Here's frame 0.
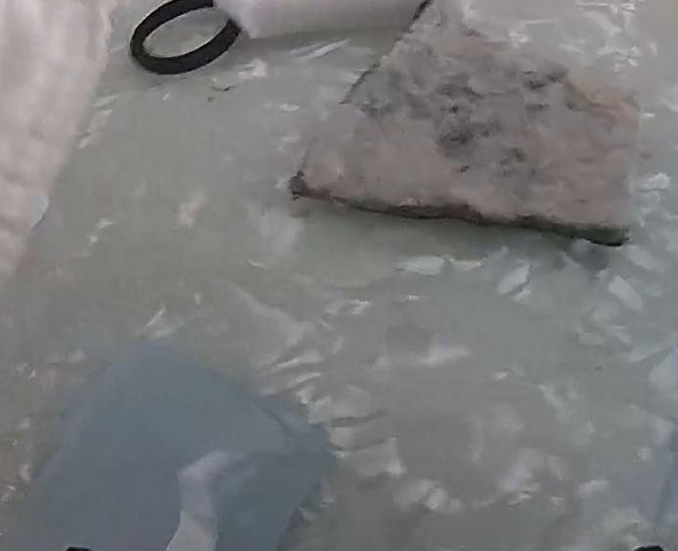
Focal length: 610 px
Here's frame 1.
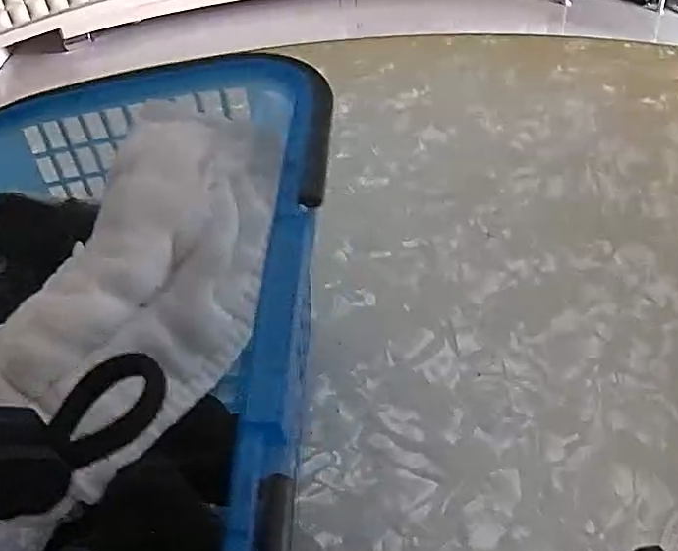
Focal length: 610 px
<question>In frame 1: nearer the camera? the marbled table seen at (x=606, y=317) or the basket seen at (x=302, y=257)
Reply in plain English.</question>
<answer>Of the marbled table seen at (x=606, y=317) and the basket seen at (x=302, y=257), the one in front from the camera's view is the basket.</answer>
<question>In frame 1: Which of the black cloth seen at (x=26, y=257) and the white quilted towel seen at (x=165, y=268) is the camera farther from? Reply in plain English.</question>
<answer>Between the black cloth seen at (x=26, y=257) and the white quilted towel seen at (x=165, y=268), the more distant from the lens is the black cloth.</answer>
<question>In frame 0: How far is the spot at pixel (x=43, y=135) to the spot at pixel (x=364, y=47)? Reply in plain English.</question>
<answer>The spot at pixel (x=43, y=135) and the spot at pixel (x=364, y=47) are 4.8 in apart.</answer>
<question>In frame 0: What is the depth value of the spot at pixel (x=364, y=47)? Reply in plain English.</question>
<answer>Measured from the camera, the spot at pixel (x=364, y=47) is 7.8 in away.</answer>
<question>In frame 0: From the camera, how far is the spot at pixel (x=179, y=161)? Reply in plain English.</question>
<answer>The spot at pixel (x=179, y=161) has a depth from the camera of 7.2 in.</answer>
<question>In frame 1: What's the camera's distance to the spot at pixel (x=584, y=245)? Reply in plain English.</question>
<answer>The spot at pixel (x=584, y=245) lies at roughly 12.3 in from the camera.</answer>
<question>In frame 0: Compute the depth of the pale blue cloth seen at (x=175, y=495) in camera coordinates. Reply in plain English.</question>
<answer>Seen from the camera, the pale blue cloth seen at (x=175, y=495) lies at a depth of 5.3 in.</answer>
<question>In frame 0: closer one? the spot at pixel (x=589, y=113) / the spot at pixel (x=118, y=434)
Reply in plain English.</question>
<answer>Weighing the spot at pixel (x=589, y=113) against the spot at pixel (x=118, y=434) for camera distance, the nearer is the spot at pixel (x=118, y=434).</answer>
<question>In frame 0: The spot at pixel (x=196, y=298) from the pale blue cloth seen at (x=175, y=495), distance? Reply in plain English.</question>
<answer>Between the spot at pixel (x=196, y=298) and the pale blue cloth seen at (x=175, y=495), the distance is 2.1 in.</answer>
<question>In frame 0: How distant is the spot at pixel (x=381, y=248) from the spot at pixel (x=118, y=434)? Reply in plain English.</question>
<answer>Taking depth into account, the spot at pixel (x=118, y=434) and the spot at pixel (x=381, y=248) are 3.3 in apart.</answer>
